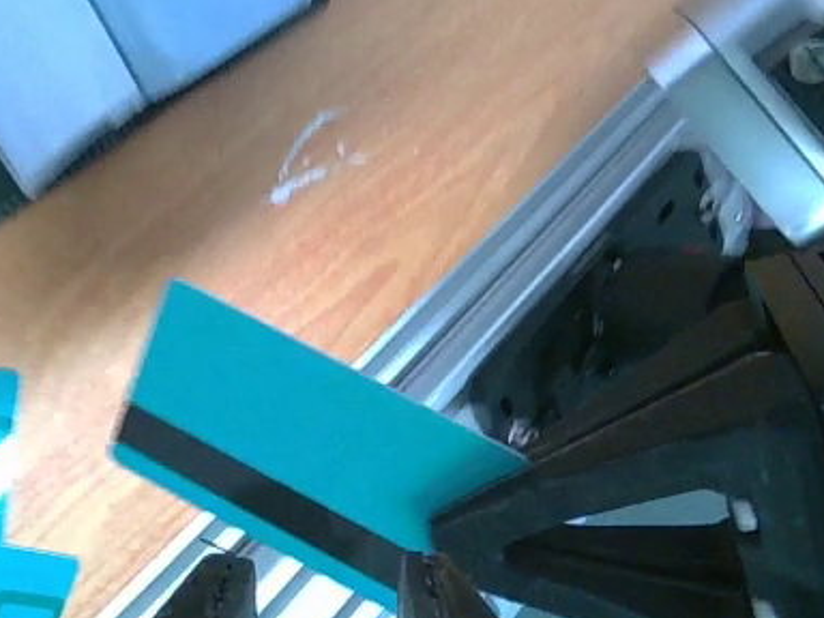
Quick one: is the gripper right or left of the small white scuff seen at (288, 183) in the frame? Right.
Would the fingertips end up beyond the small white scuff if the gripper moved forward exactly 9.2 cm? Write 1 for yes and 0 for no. 0
